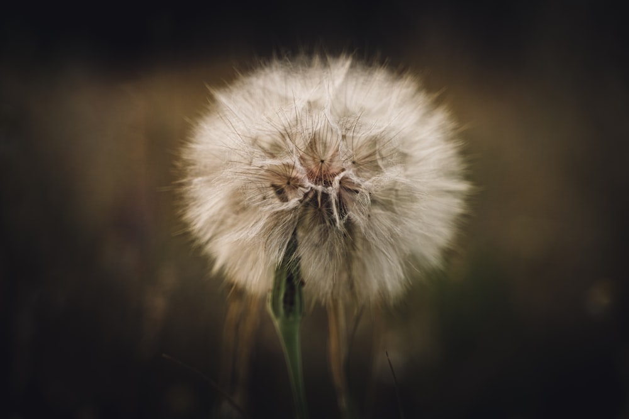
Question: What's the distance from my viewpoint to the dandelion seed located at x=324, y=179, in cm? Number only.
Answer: 8.8

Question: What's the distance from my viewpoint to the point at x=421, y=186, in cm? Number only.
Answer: 9.2

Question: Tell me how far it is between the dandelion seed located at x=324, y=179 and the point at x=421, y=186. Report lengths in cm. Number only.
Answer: 2.0

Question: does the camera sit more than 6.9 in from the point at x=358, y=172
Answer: no

